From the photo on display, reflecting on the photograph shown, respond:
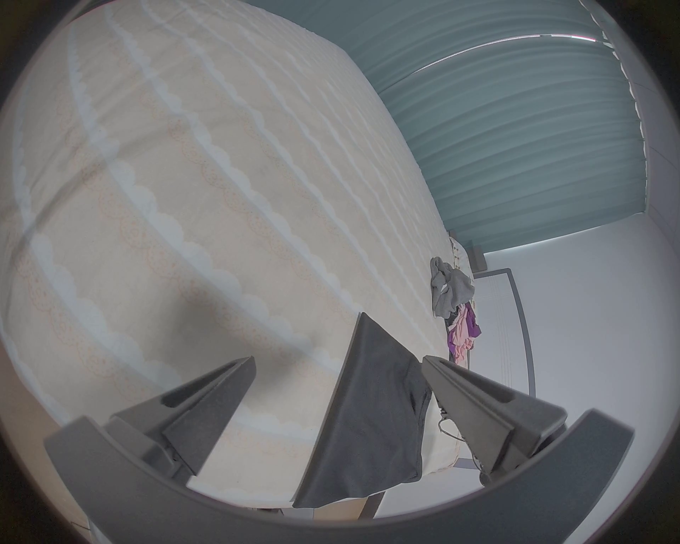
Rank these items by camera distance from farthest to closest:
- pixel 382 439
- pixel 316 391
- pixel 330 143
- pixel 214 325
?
pixel 330 143
pixel 382 439
pixel 316 391
pixel 214 325

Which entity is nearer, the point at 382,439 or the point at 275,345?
the point at 275,345

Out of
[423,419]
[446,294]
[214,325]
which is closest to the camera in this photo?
[214,325]

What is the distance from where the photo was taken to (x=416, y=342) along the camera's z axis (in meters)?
0.37

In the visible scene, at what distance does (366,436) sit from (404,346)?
0.18 m

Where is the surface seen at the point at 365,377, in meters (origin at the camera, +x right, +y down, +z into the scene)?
(0.032, 0.128, 0.205)

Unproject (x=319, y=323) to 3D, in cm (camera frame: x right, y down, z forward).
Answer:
(-2.0, 5.2, 18.3)

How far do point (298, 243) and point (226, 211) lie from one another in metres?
0.07

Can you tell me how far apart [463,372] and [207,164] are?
0.22 m

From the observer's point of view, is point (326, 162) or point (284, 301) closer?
point (284, 301)

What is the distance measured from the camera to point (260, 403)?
119 millimetres

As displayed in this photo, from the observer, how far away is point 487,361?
0.92 m

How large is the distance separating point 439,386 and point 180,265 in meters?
0.17

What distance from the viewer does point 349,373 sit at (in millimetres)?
190

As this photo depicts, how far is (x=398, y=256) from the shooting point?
0.38 metres

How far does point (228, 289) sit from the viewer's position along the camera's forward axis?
0.405 ft

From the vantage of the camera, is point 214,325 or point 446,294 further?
point 446,294

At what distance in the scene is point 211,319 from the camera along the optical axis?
11.0cm

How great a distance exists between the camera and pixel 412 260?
1.446ft

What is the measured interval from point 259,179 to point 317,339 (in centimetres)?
16.8

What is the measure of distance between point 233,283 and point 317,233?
0.11m

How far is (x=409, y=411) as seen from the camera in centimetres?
27.5

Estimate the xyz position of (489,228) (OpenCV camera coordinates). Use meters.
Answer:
(1.385, -0.402, 1.385)
